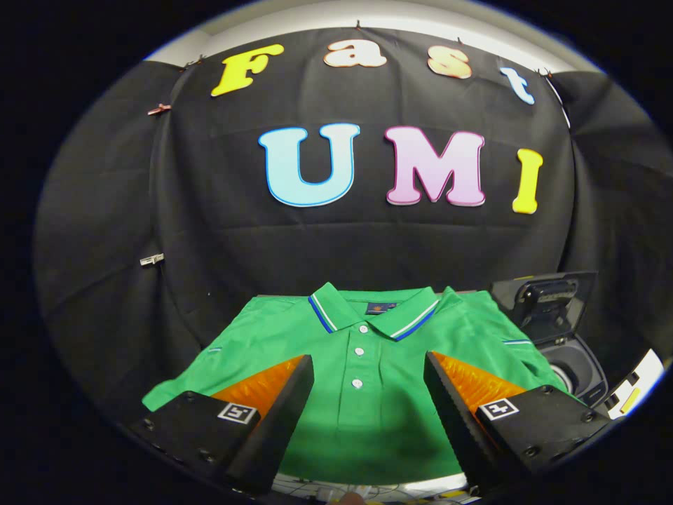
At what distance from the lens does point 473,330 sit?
21.1 cm

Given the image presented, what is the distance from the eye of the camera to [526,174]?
0.616 metres

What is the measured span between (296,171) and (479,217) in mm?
646

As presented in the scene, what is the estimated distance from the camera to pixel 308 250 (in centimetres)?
76.5

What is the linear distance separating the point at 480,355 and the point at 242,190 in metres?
0.793

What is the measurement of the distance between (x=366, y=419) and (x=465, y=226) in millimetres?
765

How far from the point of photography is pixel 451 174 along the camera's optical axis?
26.06 inches

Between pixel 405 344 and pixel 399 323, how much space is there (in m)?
0.033

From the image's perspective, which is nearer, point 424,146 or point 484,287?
point 424,146

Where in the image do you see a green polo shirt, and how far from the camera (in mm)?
(363, 351), 215 mm

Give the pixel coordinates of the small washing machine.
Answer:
(577, 375)

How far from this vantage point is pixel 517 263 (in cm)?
72.5

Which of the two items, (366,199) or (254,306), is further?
(366,199)

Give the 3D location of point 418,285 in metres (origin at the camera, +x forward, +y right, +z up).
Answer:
(0.780, 0.294, -0.134)

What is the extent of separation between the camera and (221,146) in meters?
0.658

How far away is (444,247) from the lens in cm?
73.5

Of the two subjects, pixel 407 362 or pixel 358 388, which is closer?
pixel 358 388

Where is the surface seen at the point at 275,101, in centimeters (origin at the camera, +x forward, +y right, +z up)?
(60.4, -23.5, 59.5)

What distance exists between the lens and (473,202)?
2.232ft
